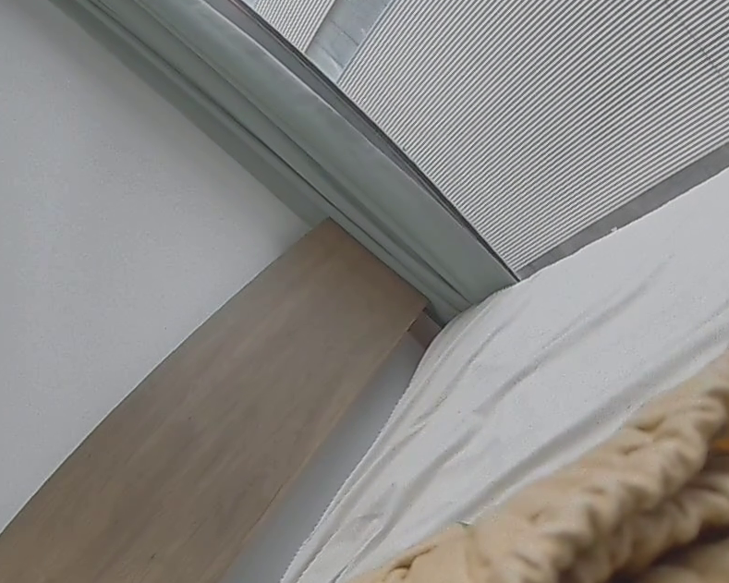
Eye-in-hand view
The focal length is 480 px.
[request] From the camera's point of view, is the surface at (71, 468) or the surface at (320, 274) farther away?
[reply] surface at (320, 274)
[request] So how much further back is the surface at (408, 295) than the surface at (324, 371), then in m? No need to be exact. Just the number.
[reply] 0.25
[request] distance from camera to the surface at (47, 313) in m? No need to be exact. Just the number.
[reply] 0.99
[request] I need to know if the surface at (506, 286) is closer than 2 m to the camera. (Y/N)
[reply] Y.
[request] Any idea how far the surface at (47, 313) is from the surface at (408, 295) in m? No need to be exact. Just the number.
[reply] 0.95
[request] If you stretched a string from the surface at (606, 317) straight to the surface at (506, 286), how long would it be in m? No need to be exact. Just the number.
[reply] 0.58
